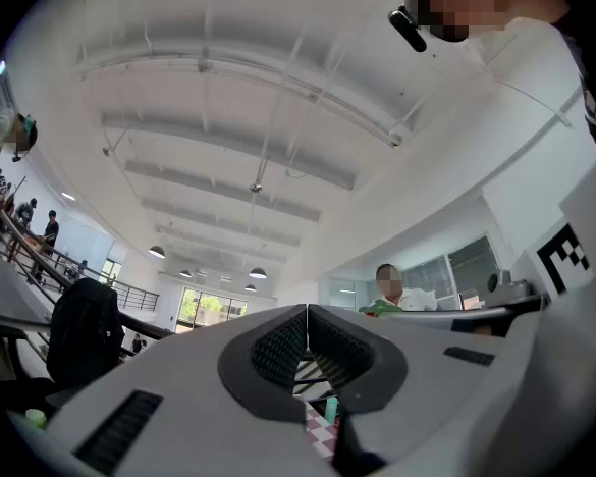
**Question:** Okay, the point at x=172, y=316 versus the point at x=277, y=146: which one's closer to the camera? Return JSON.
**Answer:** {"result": "point at x=277, y=146"}

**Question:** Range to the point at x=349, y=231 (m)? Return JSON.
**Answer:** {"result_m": 2.63}

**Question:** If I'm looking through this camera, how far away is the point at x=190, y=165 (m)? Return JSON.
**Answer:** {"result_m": 2.84}

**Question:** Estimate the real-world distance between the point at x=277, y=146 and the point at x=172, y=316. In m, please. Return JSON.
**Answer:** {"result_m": 8.03}

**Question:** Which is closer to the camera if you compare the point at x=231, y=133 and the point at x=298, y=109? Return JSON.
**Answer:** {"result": "point at x=298, y=109"}

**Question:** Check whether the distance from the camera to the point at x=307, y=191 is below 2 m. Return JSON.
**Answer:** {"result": false}

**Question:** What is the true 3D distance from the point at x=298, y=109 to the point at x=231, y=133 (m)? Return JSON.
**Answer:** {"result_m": 1.18}

